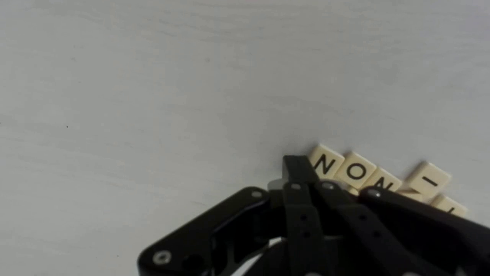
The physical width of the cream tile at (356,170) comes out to 1.9 cm.
